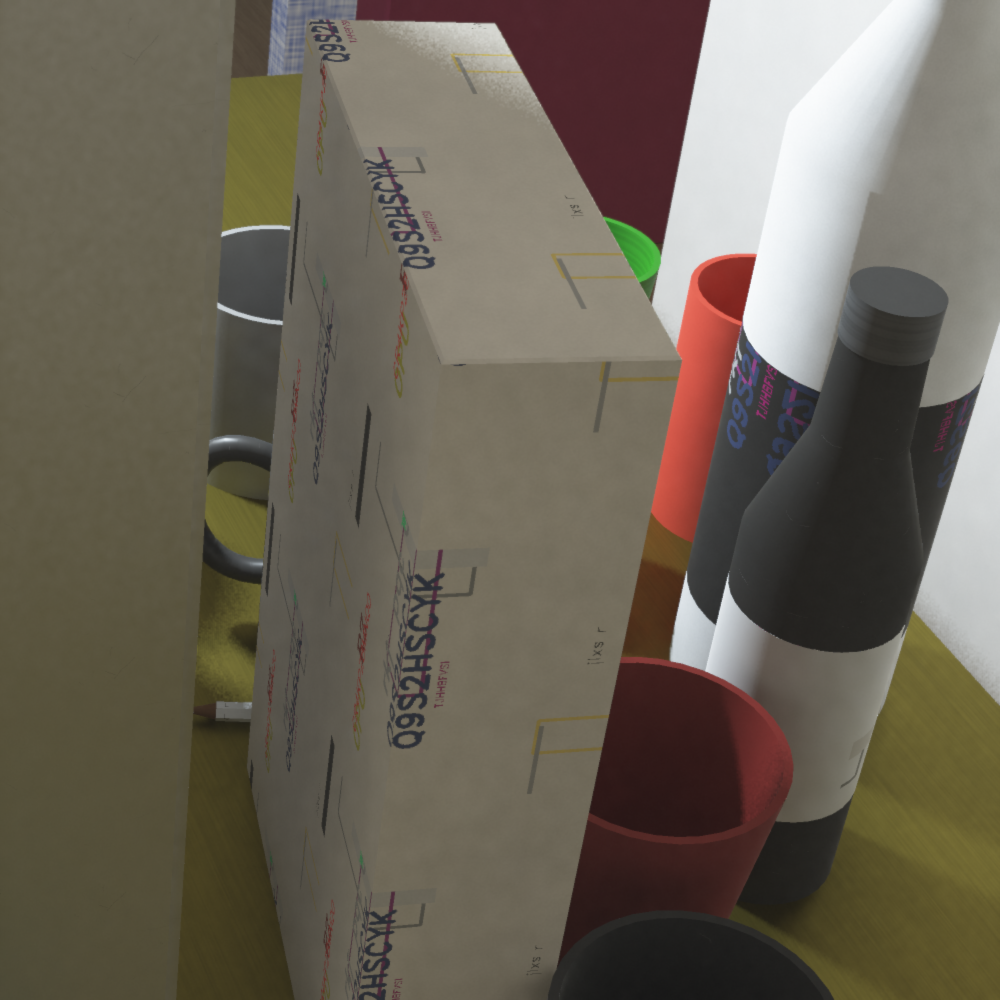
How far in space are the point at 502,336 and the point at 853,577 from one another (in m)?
0.229

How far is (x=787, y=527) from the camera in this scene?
677 millimetres

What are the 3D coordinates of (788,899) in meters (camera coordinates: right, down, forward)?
(0.101, 0.140, 0.756)

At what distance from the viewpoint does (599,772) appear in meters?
0.717

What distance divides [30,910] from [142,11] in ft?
0.819

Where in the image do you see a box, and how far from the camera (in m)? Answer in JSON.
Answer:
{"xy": [443, 520], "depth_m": 0.496}

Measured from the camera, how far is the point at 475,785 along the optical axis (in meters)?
0.550

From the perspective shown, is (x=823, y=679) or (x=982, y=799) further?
(x=982, y=799)

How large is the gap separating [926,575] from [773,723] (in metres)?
0.590

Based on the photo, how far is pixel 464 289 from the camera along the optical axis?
497 mm

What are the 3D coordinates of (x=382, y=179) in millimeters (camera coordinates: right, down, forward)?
(-29, -80, 537)

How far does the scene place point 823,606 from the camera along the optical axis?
2.225ft

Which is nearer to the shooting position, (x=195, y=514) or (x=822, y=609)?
(x=195, y=514)

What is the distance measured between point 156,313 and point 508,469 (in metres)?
0.088

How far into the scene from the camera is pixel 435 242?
0.514 m

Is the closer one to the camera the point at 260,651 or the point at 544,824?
the point at 544,824

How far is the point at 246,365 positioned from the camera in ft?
2.871

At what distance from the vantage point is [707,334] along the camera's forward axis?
2.876 feet
